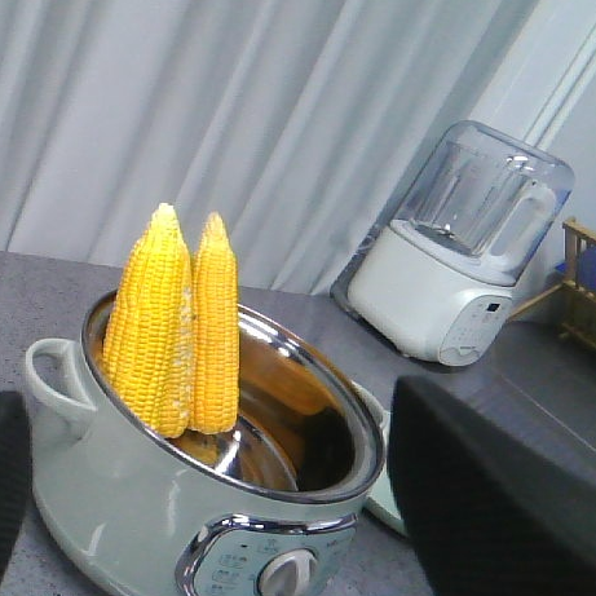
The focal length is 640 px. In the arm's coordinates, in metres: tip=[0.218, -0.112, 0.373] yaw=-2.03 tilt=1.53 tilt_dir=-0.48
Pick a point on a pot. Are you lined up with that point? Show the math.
Pot: pixel (241, 515)
Going straight down, the gripper lands: below the picture
Gap right in the picture ≈ 0.106 m
Gap up in the picture ≈ 0.180 m
Picture right, in the arm's axes = (cos(yaw), sin(yaw)) = (cos(-2.03), sin(-2.03)) = (-0.443, -0.896)
Picture up, in the arm's axes = (-sin(yaw), cos(yaw)) = (0.896, -0.443)
Move = gap right * picture right + gap up * picture up = 0.106 * (-0.443, -0.896) + 0.180 * (0.896, -0.443) = (0.114, -0.175) m
Goal = tip + move = (0.218, -0.112) + (0.114, -0.175) = (0.332, -0.287) m
Distance to move = sqrt(0.114^2 + (-0.175)^2) = 0.209 m
Lined up (within 0.02 m)? 0.209 >= 0.02, so no
